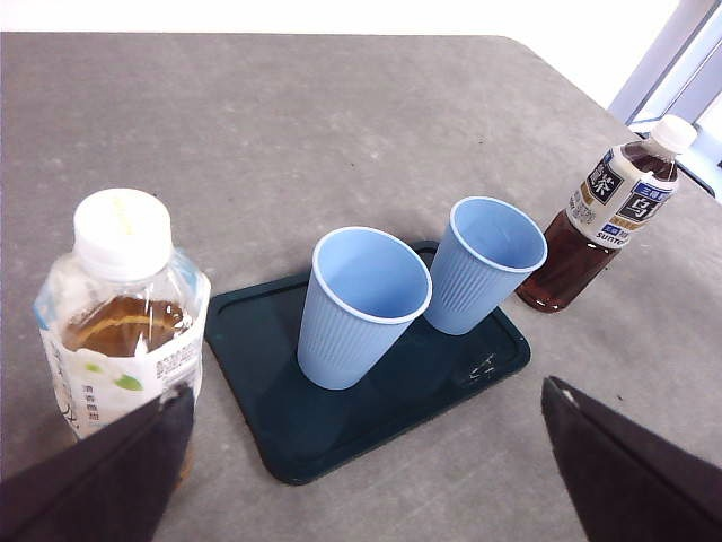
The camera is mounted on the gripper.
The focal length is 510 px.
**So how far away from us is the spot at pixel [447, 489] in this picture (millimeters)?**
approx. 374 mm

**i need the depth for the spot at pixel [372, 84]
(Unit: millimeters)**
approx. 739 mm

**Which is closer to where the photo was taken from, the spot at pixel [29, 334] or the pale bottle at [122, 321]?**
the pale bottle at [122, 321]

